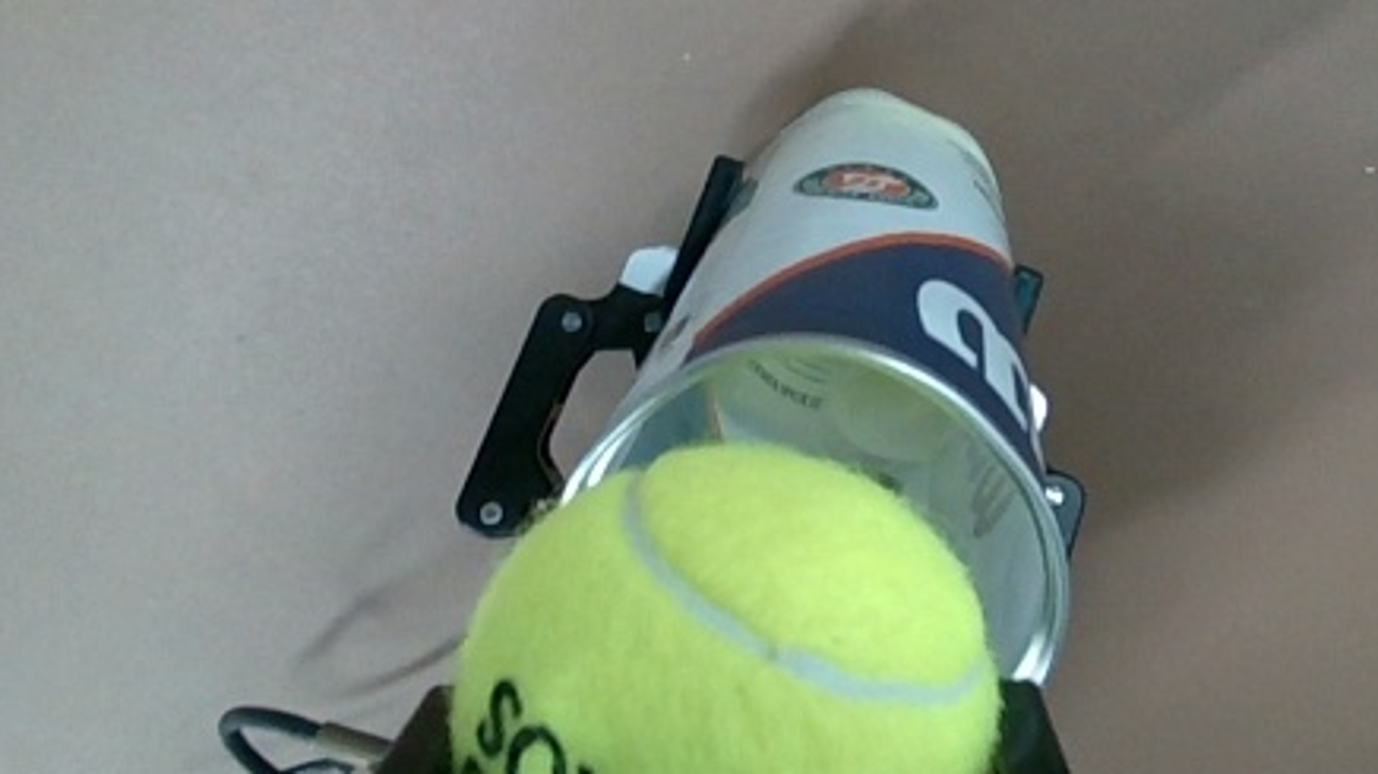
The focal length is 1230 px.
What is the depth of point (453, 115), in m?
0.371
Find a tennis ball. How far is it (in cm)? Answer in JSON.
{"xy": [725, 699], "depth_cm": 11.9}
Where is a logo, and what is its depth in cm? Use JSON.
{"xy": [858, 184], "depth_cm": 24.2}
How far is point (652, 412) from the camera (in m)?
0.175
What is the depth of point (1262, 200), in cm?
36.7
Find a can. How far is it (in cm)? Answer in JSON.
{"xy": [845, 326], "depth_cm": 17.3}
